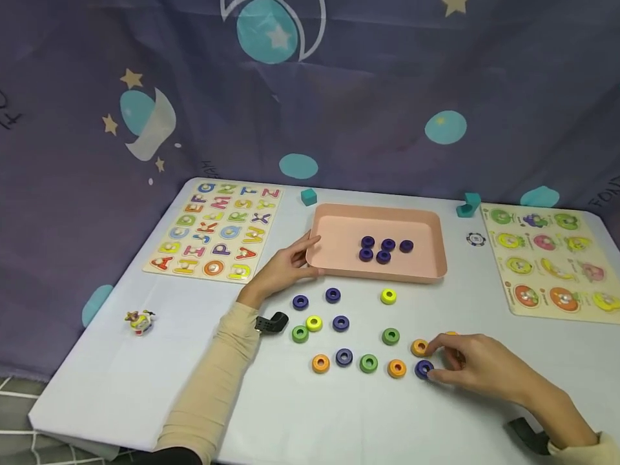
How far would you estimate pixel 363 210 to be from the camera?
0.687 metres

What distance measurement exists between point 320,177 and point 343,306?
13.98 inches

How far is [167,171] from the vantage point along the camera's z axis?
727 mm

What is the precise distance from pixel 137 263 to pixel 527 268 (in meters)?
0.780

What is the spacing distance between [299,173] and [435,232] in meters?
0.347

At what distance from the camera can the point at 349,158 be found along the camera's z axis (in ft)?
2.224

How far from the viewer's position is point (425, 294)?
0.559 meters

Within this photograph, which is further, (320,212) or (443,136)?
(320,212)

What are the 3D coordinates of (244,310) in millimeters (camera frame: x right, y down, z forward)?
(-103, 137, 486)

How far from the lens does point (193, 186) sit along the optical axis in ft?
2.545

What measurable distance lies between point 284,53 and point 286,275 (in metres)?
0.411

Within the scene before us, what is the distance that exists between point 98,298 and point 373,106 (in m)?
0.632

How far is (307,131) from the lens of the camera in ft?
2.043

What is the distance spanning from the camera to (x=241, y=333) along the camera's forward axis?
46.7 centimetres

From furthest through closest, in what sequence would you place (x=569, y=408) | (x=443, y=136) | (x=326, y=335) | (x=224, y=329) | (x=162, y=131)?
(x=162, y=131), (x=443, y=136), (x=326, y=335), (x=224, y=329), (x=569, y=408)

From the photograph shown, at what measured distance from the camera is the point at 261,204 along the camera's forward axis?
72.8 cm

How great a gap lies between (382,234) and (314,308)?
0.228m

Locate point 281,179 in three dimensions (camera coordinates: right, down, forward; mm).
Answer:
(-70, -146, 762)

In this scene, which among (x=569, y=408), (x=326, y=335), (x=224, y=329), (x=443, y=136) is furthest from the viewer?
(x=443, y=136)

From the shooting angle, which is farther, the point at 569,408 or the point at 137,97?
the point at 137,97

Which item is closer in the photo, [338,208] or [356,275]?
[356,275]

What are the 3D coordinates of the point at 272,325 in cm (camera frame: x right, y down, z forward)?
(-6.2, 17.1, 50.5)

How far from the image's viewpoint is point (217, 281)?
0.600 metres
